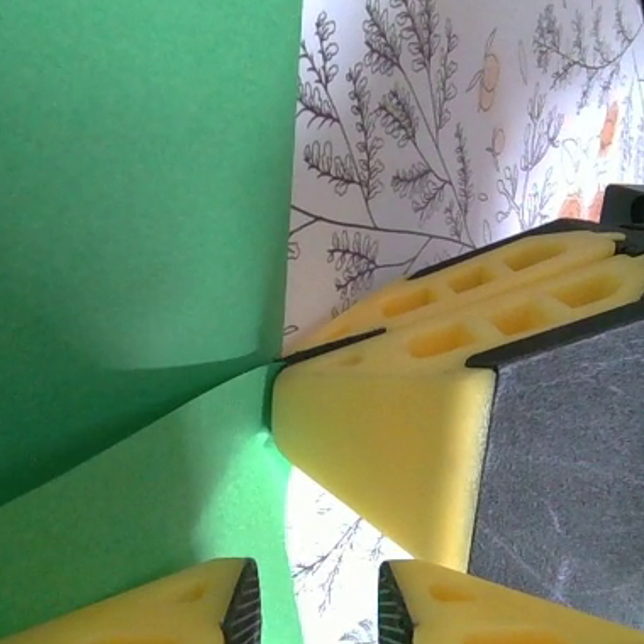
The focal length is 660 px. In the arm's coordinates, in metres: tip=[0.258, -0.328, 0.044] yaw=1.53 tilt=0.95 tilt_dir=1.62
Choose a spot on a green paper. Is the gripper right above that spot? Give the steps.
Green paper: pixel (190, 490)
Going straight down, the gripper lands at: (191, 525)
Error right in the image ≈ 0.001 m
Error up in the image ≈ 0.007 m
Image right, in the arm's axes = (cos(yaw), sin(yaw)) = (cos(1.53), sin(1.53)) = (0.041, 0.999)
Image up, in the arm's axes = (-sin(yaw), cos(yaw)) = (-0.999, 0.041)
Move = error right × image right + error up × image up = 0.001 × (0.041, 0.999) + 0.007 × (-0.999, 0.041) = (-0.007, 0.001) m
Goal = tip + move = (0.258, -0.328) + (-0.007, 0.001) = (0.251, -0.327) m
Length of the move = √((-0.007)² + 0.001²) = 0.007 m
Lined up (within 0.02 m)? 0.007 < 0.02, so yes
